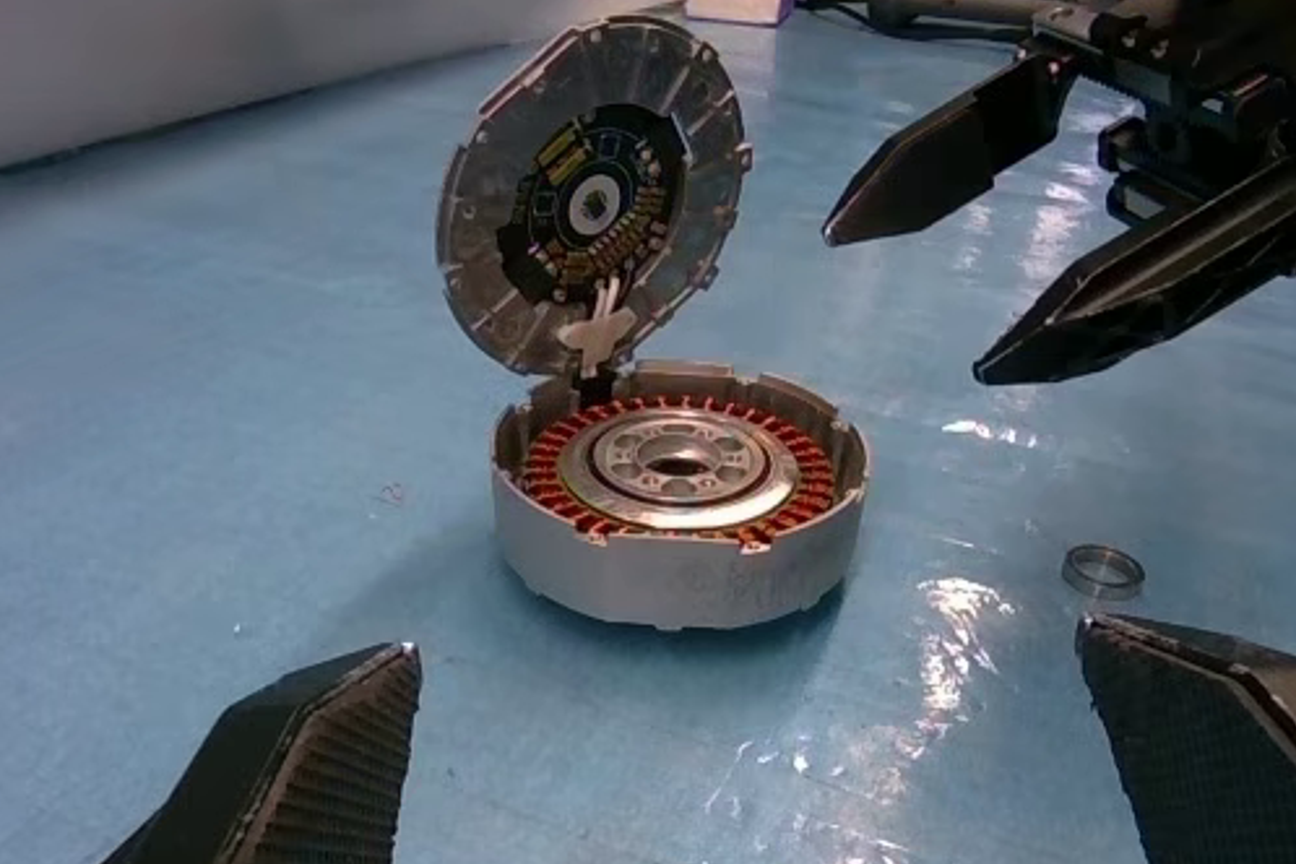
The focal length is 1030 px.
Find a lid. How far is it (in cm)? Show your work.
Pixel: (594, 178)
Edge pixels: (456, 317), (727, 77)
Apparent size = sqrt((727 - 456)^2 + (317 - 77)^2) = 362 px
Actual size ≈ 8.3 cm
Distance = focal length * actual size / apparent size = 1030 * 8.3 / 362 = 23.6 cm
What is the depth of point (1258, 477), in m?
0.307
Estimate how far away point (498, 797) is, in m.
0.192
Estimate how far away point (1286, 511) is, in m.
0.292
